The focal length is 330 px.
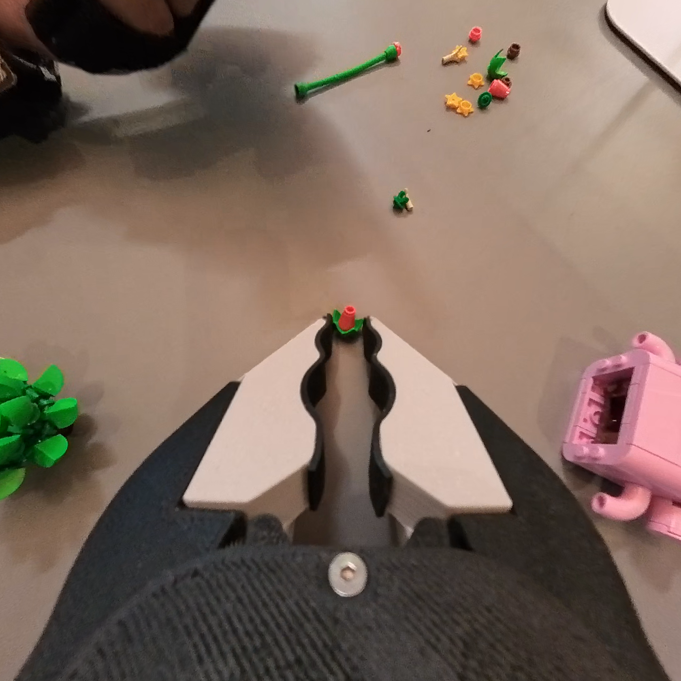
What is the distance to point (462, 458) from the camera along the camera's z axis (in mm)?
71

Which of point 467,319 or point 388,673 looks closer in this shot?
point 388,673

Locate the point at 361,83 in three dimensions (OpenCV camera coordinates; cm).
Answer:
(1.4, -15.6, 20.2)

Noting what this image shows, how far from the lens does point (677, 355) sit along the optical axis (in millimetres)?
155

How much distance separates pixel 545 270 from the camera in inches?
6.60

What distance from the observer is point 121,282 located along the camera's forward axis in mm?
161

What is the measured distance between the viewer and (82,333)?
6.05 inches

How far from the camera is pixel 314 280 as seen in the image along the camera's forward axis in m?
0.164

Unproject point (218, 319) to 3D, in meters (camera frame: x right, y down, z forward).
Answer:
(-0.057, -0.010, 0.157)

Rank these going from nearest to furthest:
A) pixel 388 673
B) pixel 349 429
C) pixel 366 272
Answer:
1. pixel 388 673
2. pixel 349 429
3. pixel 366 272

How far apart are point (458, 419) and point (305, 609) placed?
0.174 ft

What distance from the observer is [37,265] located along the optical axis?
163mm

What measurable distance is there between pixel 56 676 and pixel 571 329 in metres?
0.197

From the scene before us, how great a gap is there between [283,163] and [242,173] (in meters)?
0.023

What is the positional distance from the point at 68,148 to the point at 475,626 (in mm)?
258

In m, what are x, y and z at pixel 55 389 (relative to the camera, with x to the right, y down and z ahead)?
(-0.107, 0.019, 0.126)

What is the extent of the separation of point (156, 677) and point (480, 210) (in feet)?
0.669

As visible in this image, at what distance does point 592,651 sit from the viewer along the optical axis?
4.0 cm

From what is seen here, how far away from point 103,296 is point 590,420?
23.0 centimetres

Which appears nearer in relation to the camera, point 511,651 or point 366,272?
point 511,651

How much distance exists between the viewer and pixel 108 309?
0.516 feet

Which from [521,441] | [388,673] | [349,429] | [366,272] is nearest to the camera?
[388,673]
